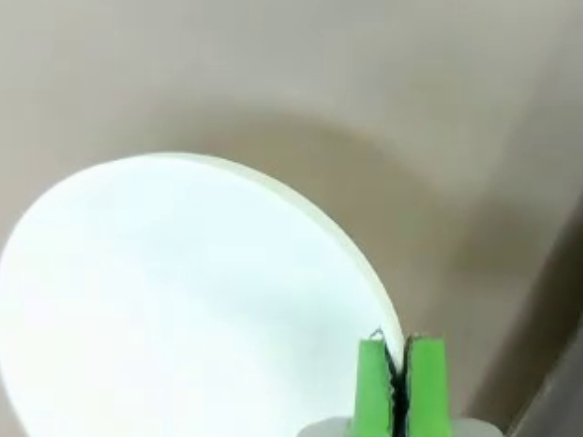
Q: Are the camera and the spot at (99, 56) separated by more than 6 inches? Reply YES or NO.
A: YES
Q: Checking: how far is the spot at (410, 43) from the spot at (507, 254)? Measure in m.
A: 0.08
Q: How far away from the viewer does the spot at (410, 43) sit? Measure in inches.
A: 8
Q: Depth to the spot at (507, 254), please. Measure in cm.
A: 21
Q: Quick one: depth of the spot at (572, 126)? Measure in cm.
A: 20
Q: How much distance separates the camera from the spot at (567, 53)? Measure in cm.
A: 19
